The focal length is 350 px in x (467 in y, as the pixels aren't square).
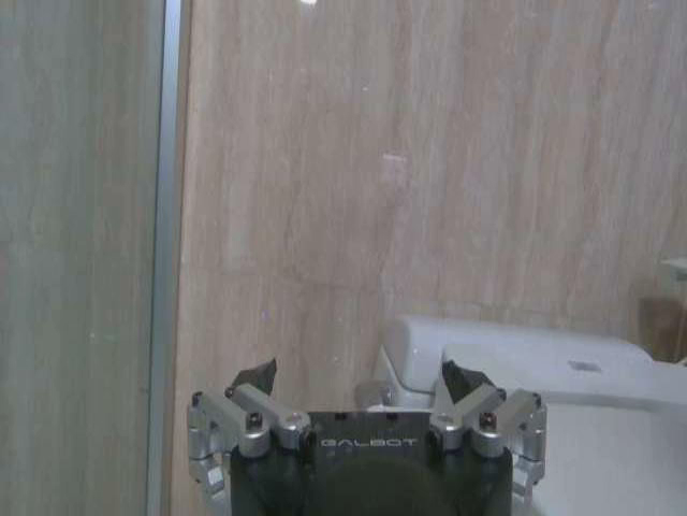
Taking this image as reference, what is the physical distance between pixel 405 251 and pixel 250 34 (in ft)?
1.294

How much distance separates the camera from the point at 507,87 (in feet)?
2.163

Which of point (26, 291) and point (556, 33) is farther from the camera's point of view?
point (556, 33)

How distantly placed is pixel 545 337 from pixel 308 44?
543mm

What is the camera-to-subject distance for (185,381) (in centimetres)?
60.5

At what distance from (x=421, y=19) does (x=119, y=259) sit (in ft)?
1.994

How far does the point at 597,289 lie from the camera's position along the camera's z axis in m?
0.738

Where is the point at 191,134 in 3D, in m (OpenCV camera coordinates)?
(-0.261, -0.162, 0.589)

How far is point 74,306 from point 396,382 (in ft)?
1.747

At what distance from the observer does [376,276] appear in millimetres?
654

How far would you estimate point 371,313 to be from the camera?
2.143 ft

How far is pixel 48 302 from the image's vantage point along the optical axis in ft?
1.885

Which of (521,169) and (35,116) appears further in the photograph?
(521,169)

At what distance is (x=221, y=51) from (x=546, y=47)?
0.598m

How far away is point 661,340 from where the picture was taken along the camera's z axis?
2.542 feet

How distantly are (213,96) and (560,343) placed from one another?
633 mm

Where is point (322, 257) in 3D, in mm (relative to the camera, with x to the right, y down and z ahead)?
(-43, -7, 635)

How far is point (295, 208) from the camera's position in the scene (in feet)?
2.043

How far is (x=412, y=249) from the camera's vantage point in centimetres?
66.8

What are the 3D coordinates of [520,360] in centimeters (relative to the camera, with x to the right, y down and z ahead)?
(22.1, 9.3, 44.3)
